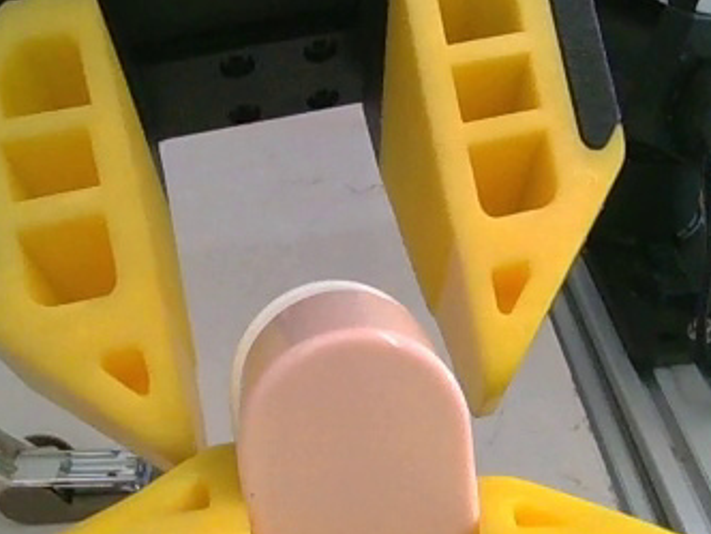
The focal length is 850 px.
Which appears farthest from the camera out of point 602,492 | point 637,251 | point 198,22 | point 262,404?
point 637,251

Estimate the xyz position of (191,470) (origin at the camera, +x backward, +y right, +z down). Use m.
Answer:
(-0.087, -0.017, 0.020)

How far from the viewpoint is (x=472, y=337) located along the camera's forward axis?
108mm

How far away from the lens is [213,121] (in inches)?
6.47

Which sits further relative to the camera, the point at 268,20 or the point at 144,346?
the point at 268,20

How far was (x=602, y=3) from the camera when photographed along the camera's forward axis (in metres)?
0.372

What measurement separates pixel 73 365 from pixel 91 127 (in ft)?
0.096

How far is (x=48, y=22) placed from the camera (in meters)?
0.106

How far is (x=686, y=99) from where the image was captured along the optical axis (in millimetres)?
361

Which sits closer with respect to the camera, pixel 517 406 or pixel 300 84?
pixel 300 84

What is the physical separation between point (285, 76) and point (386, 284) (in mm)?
297

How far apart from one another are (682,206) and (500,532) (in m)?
0.376

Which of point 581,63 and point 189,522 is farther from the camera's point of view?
point 581,63

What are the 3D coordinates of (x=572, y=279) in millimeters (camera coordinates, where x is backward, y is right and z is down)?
(-440, 114, 6)

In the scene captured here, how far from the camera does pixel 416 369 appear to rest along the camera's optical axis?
0.076 meters

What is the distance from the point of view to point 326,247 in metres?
0.474

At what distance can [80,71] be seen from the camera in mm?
110

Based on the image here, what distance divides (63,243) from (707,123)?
32.5 cm

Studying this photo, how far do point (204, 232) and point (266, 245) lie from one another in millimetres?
39

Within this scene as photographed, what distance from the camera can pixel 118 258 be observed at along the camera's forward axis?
4.07 inches

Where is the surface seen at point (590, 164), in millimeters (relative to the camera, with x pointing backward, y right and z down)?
(-110, 31, -14)

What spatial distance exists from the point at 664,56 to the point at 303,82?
0.247 m

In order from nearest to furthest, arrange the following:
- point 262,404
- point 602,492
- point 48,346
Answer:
point 262,404
point 48,346
point 602,492
